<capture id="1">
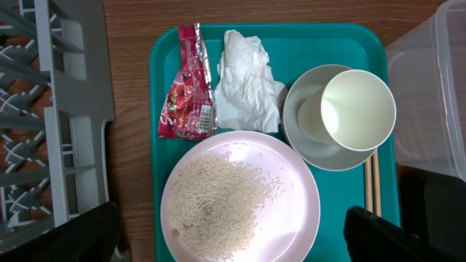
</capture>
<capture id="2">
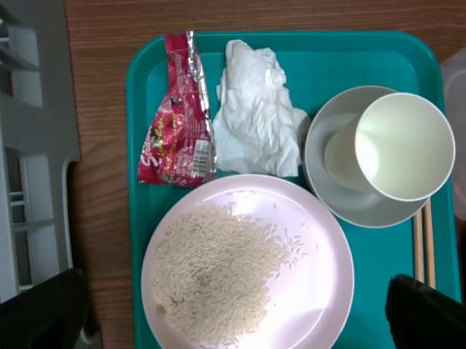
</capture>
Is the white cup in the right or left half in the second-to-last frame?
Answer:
right
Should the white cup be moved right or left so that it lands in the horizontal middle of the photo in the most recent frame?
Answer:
left
